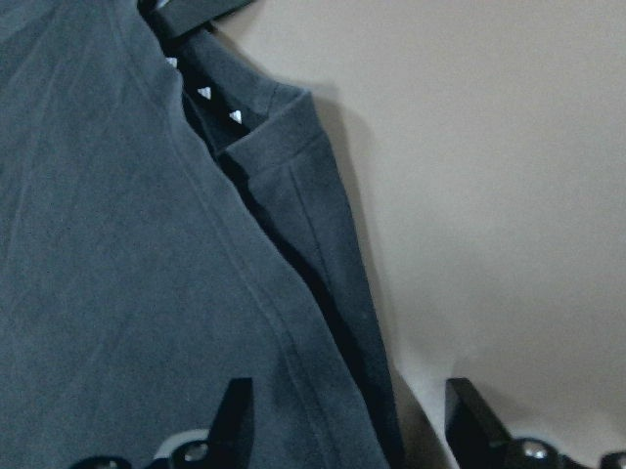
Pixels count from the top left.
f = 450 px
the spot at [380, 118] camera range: 0.17 m
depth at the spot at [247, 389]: 0.14 m
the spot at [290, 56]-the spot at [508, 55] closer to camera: the spot at [508, 55]
